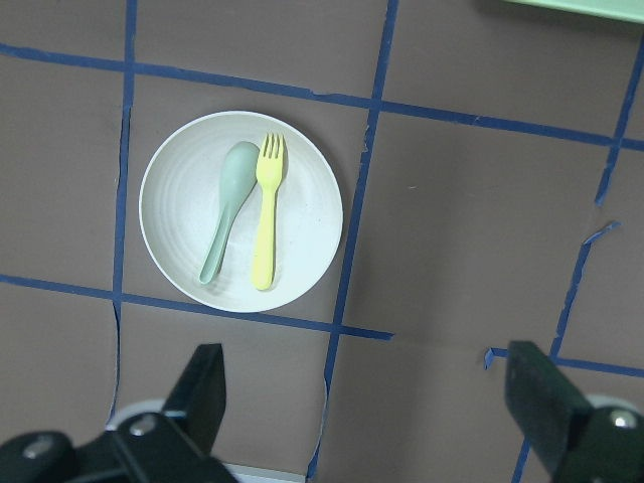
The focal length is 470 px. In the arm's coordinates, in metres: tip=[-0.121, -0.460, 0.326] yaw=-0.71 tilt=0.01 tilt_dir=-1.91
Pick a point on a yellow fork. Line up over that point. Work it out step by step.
Yellow fork: at (272, 151)
Where the gripper would land: (347, 209)
Error right in the image ≈ -0.071 m
Error up in the image ≈ 0.060 m
Image right, in the arm's axes = (cos(yaw), sin(yaw)) = (cos(-0.71), sin(-0.71)) = (0.758, -0.652)
Image up, in the arm's axes = (-sin(yaw), cos(yaw)) = (0.652, 0.758)
Move = error right × image right + error up × image up = -0.071 × (0.758, -0.652) + 0.060 × (0.652, 0.758) = (-0.015, 0.092) m
New position = tip + move = (-0.121, -0.460) + (-0.015, 0.092) = (-0.136, -0.368) m
Length of the move = √((-0.015)² + 0.092²) = 0.093 m
Lined up before moving (within 0.02 m)? 0.093 ≥ 0.02, so no
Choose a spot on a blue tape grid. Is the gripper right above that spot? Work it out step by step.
Blue tape grid: at (128, 65)
Where the gripper would land: (347, 209)
Error right in the image ≈ -0.208 m
Error up in the image ≈ 0.143 m
Image right, in the arm's axes = (cos(yaw), sin(yaw)) = (cos(-0.71), sin(-0.71)) = (0.758, -0.652)
Image up, in the arm's axes = (-sin(yaw), cos(yaw)) = (0.652, 0.758)
Move = error right × image right + error up × image up = -0.208 × (0.758, -0.652) + 0.143 × (0.652, 0.758) = (-0.064, 0.244) m
New position = tip + move = (-0.121, -0.460) + (-0.064, 0.244) = (-0.185, -0.216) m
Length of the move = √((-0.064)² + 0.244²) = 0.252 m
Lined up (within 0.02 m)? 0.252 ≥ 0.02, so no
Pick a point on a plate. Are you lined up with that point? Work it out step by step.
Plate: at (179, 186)
Where the gripper would land: (347, 209)
Error right in the image ≈ -0.168 m
Error up in the image ≈ 0.027 m
Image right, in the arm's axes = (cos(yaw), sin(yaw)) = (cos(-0.71), sin(-0.71)) = (0.758, -0.652)
Image up, in the arm's axes = (-sin(yaw), cos(yaw)) = (0.652, 0.758)
Move = error right × image right + error up × image up = -0.168 × (0.758, -0.652) + 0.027 × (0.652, 0.758) = (-0.110, 0.130) m
New position = tip + move = (-0.121, -0.460) + (-0.110, 0.130) = (-0.231, -0.330) m
Length of the move = √((-0.110)² + 0.130²) = 0.170 m
Lined up (within 0.02 m)? 0.170 ≥ 0.02, so no
